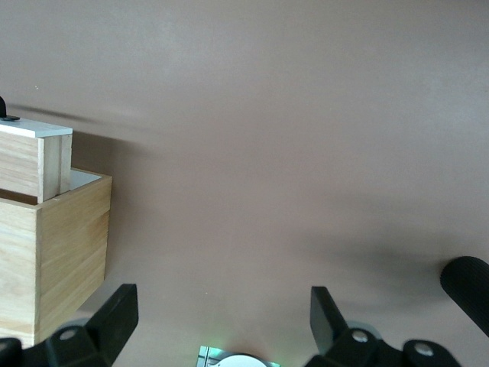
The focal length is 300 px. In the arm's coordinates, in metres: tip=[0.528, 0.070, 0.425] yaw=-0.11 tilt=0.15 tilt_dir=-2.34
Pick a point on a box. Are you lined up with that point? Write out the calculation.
Box: pixel (41, 144)
Where the gripper would land: (258, 165)
Offset right in the picture ~ -0.299 m
Offset up in the picture ~ 0.058 m
Picture right, in the arm's axes = (cos(yaw), sin(yaw)) = (cos(-0.11), sin(-0.11)) = (0.994, -0.110)
Picture up, in the arm's axes = (-sin(yaw), cos(yaw)) = (0.110, 0.994)
Move = offset right * picture right + offset up * picture up = -0.299 * (0.994, -0.110) + 0.058 * (0.110, 0.994) = (-0.291, 0.091) m
Goal = tip + move = (0.528, 0.070) + (-0.291, 0.091) = (0.237, 0.161) m
Distance to move = sqrt((-0.291)**2 + 0.091**2) = 0.305 m
Lined up (within 0.02 m)? 0.305 >= 0.02, so no
